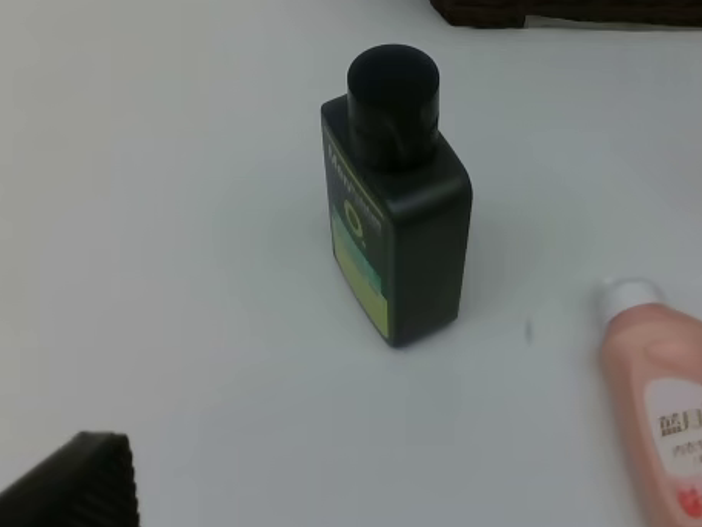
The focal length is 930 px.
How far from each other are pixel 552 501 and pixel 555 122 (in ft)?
0.69

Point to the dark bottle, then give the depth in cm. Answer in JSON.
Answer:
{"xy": [394, 217], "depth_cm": 33.9}

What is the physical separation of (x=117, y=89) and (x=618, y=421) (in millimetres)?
315

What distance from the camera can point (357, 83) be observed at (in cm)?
32.4

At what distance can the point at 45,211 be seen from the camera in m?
0.47

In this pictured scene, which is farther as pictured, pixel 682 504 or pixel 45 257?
pixel 45 257

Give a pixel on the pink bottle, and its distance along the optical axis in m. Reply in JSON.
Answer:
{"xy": [675, 432], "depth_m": 0.364}

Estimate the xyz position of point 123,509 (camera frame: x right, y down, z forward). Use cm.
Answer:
(-2.6, 2.8, 11.1)

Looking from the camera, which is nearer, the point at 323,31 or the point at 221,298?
the point at 221,298

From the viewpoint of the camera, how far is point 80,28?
546mm

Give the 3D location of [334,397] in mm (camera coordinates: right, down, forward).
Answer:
(-7, 58, 414)

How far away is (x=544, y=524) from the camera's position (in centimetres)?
37.9

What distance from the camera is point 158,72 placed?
52.5cm

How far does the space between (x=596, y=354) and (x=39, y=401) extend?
0.806 feet

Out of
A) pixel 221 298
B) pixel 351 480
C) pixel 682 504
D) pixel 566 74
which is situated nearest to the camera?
pixel 682 504

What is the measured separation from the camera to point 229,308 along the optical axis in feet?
1.45

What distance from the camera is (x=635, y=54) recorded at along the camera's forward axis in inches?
20.68

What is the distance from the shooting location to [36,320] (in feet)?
1.44

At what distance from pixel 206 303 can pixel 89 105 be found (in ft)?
0.48
